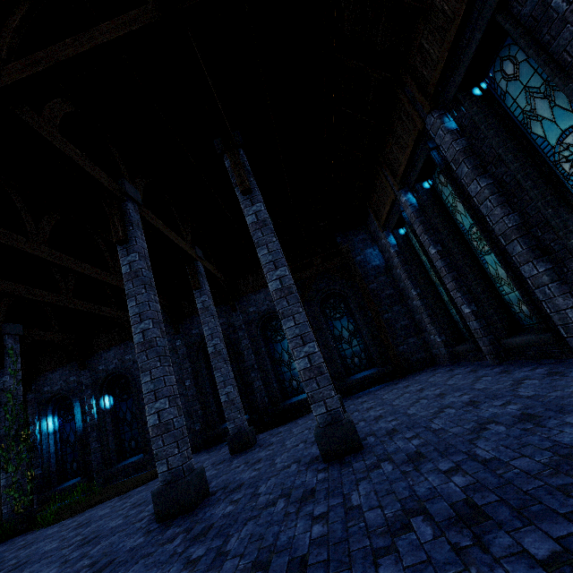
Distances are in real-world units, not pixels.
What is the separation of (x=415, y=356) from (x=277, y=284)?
9.08 metres

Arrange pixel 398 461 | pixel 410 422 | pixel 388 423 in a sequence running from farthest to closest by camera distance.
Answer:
1. pixel 388 423
2. pixel 410 422
3. pixel 398 461

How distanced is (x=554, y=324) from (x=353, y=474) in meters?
5.05

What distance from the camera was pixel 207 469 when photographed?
7957 millimetres

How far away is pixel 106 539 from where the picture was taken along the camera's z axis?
511 centimetres

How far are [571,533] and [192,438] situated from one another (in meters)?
13.4

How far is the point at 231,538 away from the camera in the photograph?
3.38 m

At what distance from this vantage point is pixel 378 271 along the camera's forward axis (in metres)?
13.4

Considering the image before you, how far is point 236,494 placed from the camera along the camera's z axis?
4.89 m

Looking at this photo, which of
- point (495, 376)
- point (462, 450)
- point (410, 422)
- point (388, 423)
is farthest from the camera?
point (495, 376)

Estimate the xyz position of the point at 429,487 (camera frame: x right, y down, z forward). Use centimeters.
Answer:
(144, 203, 289)

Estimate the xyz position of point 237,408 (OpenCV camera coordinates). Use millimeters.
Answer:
(-1553, 3889, 9117)

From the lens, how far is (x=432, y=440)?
13.3 feet

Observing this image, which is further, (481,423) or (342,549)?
(481,423)

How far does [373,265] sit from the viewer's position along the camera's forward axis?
13516 mm

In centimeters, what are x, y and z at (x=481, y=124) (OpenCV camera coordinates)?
(367, -305, 541)

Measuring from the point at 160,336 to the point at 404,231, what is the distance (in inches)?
373

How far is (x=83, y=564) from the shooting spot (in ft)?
14.1

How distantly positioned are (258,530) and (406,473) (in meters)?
1.86

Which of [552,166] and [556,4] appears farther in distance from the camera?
[552,166]

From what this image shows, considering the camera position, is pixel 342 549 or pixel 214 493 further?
pixel 214 493

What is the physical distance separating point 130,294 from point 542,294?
26.9ft

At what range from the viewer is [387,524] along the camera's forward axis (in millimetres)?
2555
